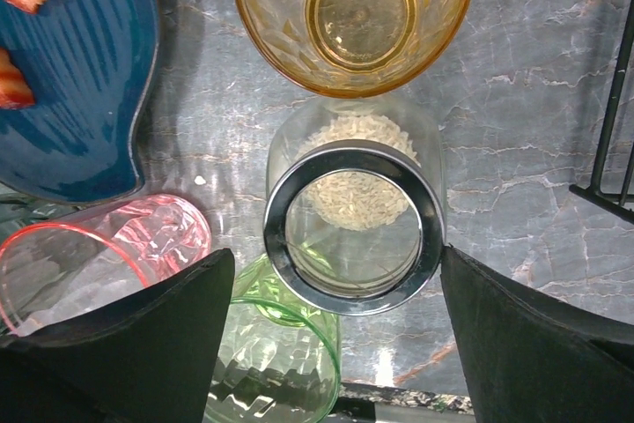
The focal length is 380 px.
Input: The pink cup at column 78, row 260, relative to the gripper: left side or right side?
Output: Left.
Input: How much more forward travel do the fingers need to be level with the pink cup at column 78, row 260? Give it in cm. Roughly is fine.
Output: 3 cm.
